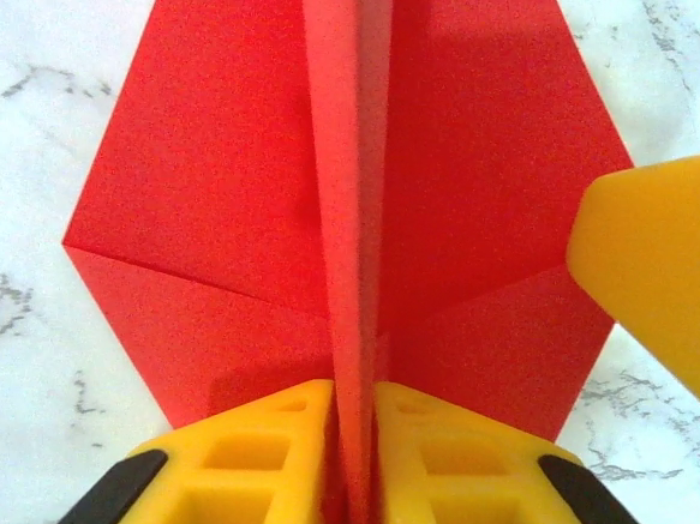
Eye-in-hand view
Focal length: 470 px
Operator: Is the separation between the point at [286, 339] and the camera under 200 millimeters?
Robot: yep
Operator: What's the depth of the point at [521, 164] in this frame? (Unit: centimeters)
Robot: 9.8 centimeters
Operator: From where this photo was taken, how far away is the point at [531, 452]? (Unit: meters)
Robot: 0.063 meters
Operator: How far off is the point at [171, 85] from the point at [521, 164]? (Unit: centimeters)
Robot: 6.9 centimeters
